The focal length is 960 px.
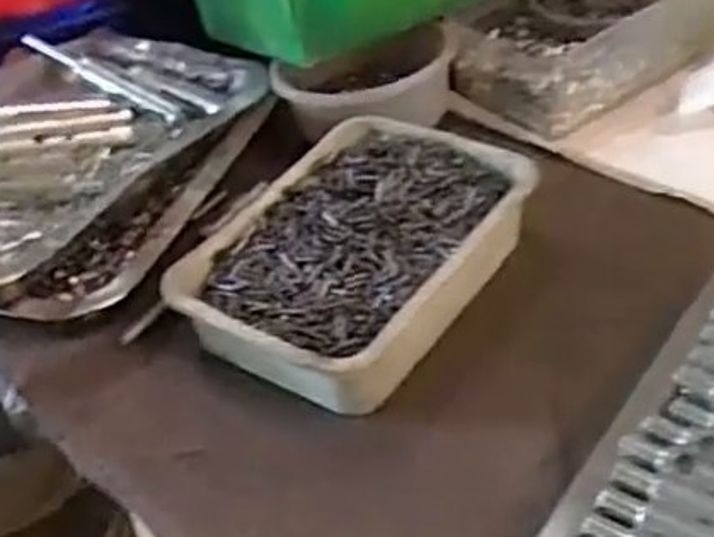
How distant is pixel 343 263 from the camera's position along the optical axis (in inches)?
18.39

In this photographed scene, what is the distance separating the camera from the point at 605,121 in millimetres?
578

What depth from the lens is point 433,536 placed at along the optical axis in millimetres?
398

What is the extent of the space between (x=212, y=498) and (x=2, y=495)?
0.616 meters

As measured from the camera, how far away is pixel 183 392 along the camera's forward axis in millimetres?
468

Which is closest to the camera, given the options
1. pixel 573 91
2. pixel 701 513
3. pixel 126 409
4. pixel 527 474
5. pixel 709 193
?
pixel 701 513

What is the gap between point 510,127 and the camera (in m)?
0.588

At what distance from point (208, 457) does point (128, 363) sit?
77mm

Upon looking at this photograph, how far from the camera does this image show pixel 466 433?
1.432 feet

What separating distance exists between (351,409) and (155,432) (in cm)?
9.1

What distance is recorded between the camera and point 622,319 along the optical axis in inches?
18.56

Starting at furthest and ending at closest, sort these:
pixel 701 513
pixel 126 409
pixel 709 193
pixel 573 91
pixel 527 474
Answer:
pixel 573 91 → pixel 709 193 → pixel 126 409 → pixel 527 474 → pixel 701 513

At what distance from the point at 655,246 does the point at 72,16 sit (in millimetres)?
424

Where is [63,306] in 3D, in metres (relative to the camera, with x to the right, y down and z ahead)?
(-0.150, 0.019, 0.497)

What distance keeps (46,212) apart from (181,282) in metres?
0.110

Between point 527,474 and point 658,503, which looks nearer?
point 658,503

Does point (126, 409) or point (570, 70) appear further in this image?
point (570, 70)

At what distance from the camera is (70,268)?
1.699ft

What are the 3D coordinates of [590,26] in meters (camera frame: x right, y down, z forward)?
(0.142, -0.147, 0.583)

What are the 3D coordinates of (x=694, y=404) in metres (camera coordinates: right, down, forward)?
(0.126, 0.051, 0.358)

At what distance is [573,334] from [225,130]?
24.1 cm

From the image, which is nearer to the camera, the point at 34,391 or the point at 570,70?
the point at 34,391

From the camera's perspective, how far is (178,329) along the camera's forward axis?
49.7 cm
